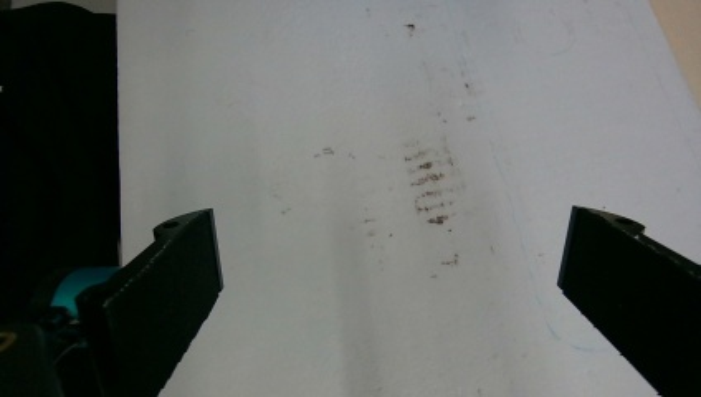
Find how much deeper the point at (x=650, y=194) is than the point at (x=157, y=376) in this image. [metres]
0.231 m
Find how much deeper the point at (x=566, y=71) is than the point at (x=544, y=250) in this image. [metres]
0.044 m
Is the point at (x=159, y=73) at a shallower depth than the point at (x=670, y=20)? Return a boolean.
true
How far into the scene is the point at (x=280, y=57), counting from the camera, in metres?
0.312 m
